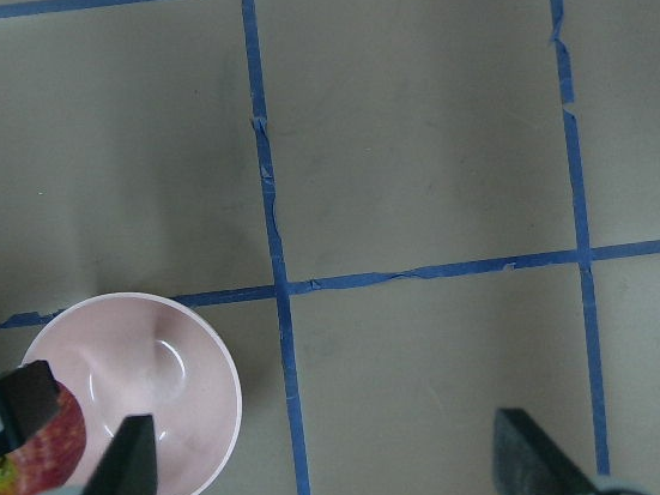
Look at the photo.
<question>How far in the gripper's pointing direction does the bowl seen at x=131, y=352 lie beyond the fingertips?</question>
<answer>About 267mm, forward only.</answer>
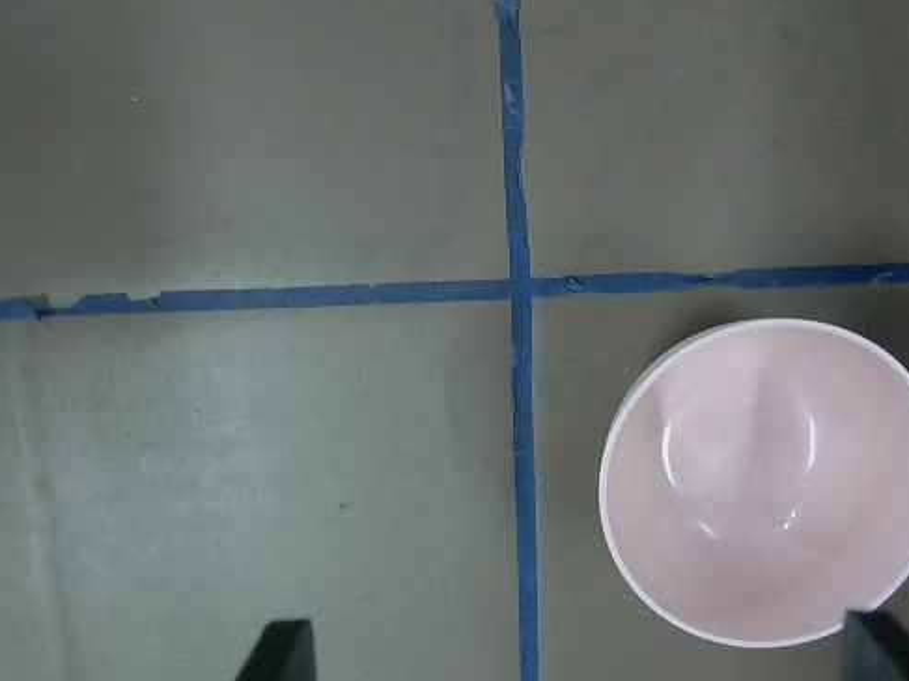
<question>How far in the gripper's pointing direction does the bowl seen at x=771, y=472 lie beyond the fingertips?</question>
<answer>About 276mm, forward only.</answer>
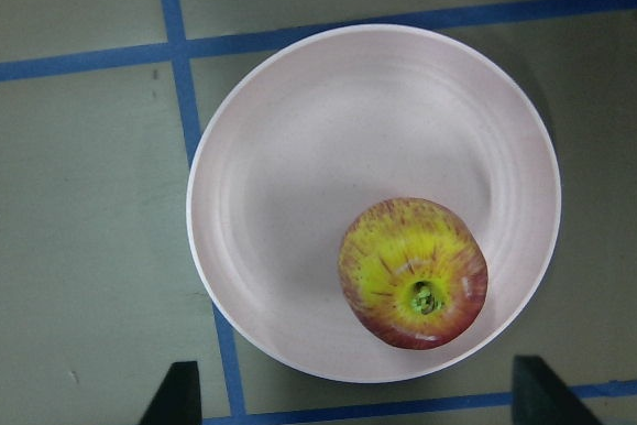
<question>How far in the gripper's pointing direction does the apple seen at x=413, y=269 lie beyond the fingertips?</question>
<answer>About 70mm, forward only.</answer>
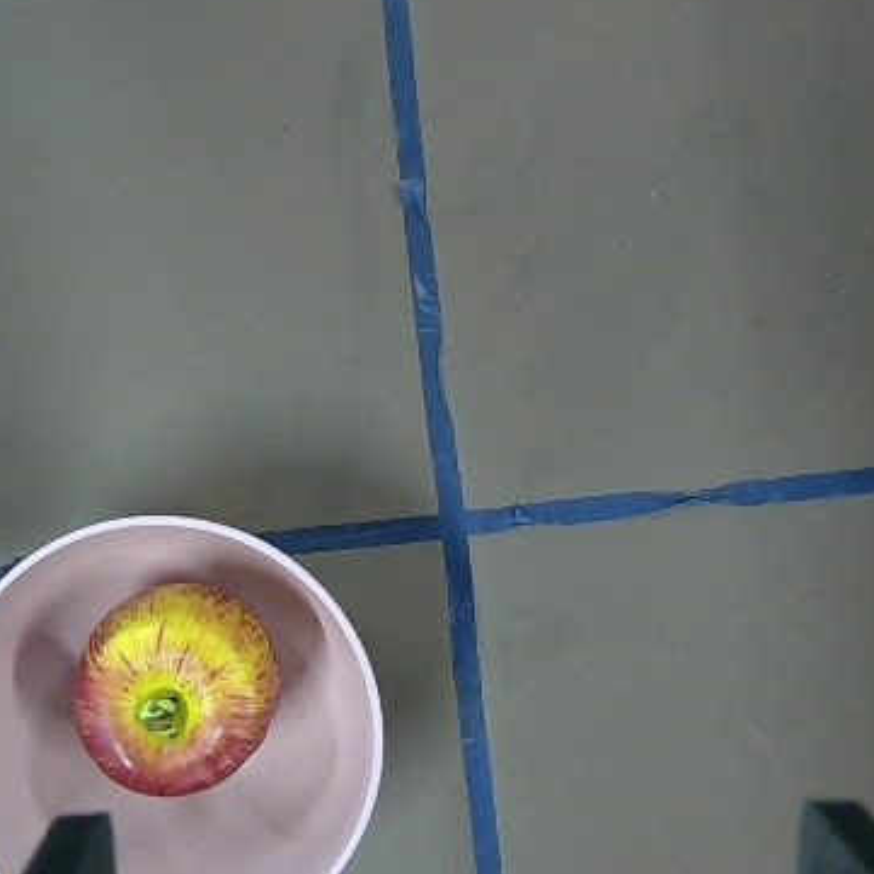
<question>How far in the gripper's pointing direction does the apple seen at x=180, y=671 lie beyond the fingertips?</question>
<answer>About 213mm, forward only.</answer>
